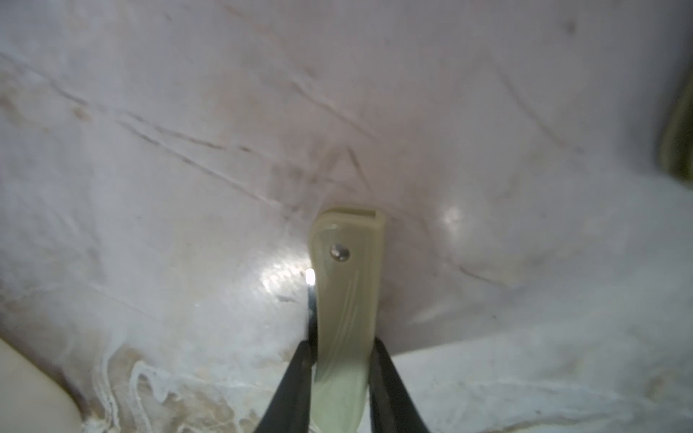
distance from camera to the surface at (521, 234)? No need to be exact.
Approx. 7 centimetres.

Out of the surface at (130, 355) and the surface at (73, 70), which is closer in?
The surface at (73, 70).

camera to the surface at (197, 362) distance pls
No need to be exact.
Approx. 11 centimetres.

what depth is the surface at (378, 369) at
No need to be exact.
Approx. 8 centimetres.

depth from camera for the surface at (271, 115)
No need to be exact.
Approx. 6 centimetres.

What's the range from the camera to the surface at (225, 242)? No need to be exact.
Approx. 8 centimetres.

